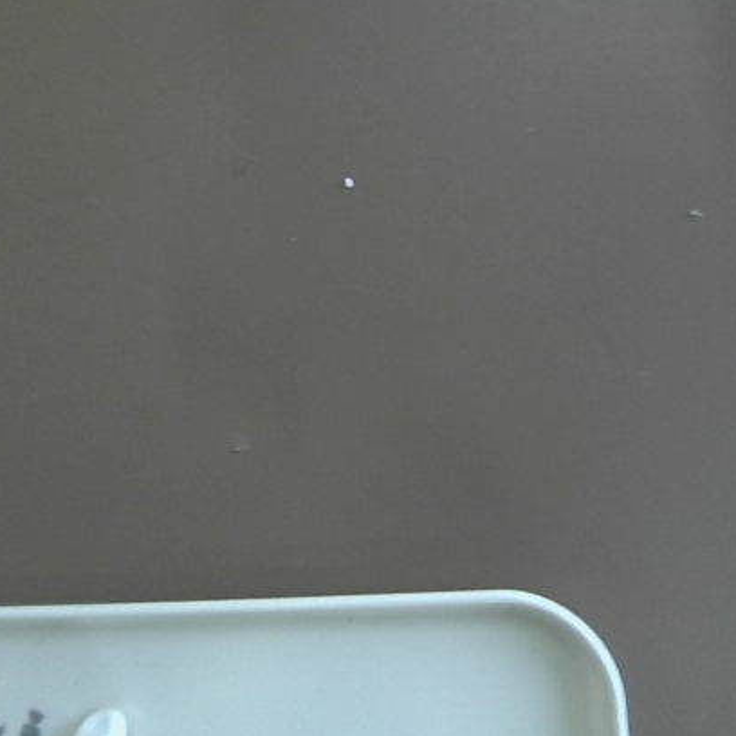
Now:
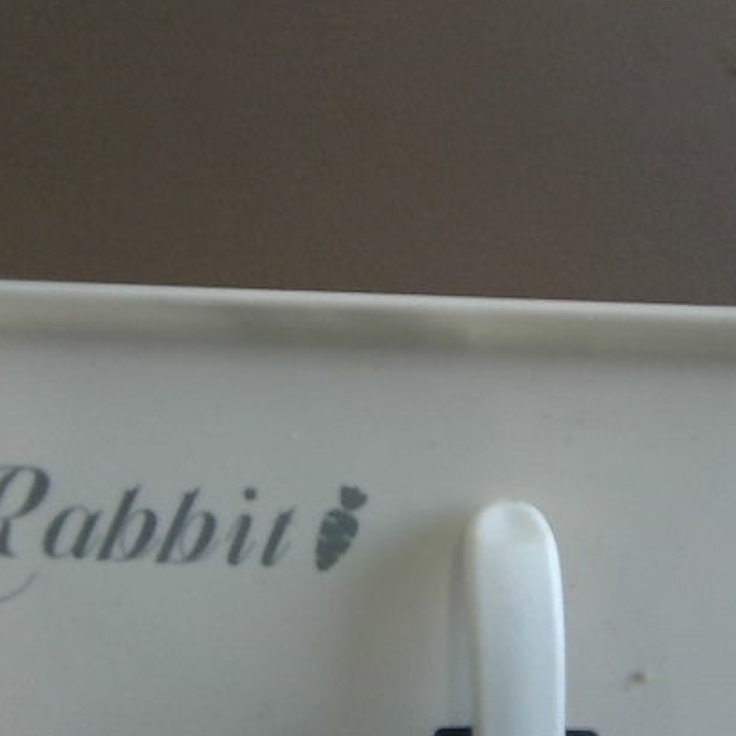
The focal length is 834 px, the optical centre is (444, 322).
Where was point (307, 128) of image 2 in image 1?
[2, 503]
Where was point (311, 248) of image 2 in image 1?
[8, 571]
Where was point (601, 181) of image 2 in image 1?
[162, 520]
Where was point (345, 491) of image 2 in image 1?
[31, 713]
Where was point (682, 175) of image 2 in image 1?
[206, 513]
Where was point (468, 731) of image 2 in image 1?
out of view
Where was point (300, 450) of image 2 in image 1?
[6, 689]
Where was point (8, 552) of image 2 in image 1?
out of view
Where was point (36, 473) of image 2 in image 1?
out of view
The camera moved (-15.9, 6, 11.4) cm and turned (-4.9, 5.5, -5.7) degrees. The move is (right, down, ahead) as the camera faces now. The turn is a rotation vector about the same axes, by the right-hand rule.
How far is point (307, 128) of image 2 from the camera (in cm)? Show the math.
Same point in image 1: (2, 503)
Lens distortion: small
Without the rotation = (2, 503) rotated by (4.9, -5.5, 5.7) degrees = (-113, 387)
Parallax in x = -113 - 307 = -420 px
Pixels from centre = -113 - 444 = -557 px
Depth = (focal length * move right - pixels from centre * move ahead) / parallax = (834 * (-15.9) - (-557) * 11.4) / (-420) = (-13260.6 - (-6349.8)) / (-420) = -6910.8 / (-420) = 16.5 cm
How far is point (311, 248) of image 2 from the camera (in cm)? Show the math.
Same point in image 1: (8, 571)
Lens distortion: small
Without the rotation = (8, 571) rotated by (4.9, -5.5, 5.7) degrees = (-110, 457)
Parallax in x = -110 - 311 = -421 px
Pixels from centre = -110 - 444 = -554 px
Depth = (focal length * move right - pixels from centre * move ahead) / parallax = (834 * (-15.9) - (-554) * 11.4) / (-421) = (-13260.6 - (-6315.6)) / (-421) = -6945 / (-421) = 16.5 cm
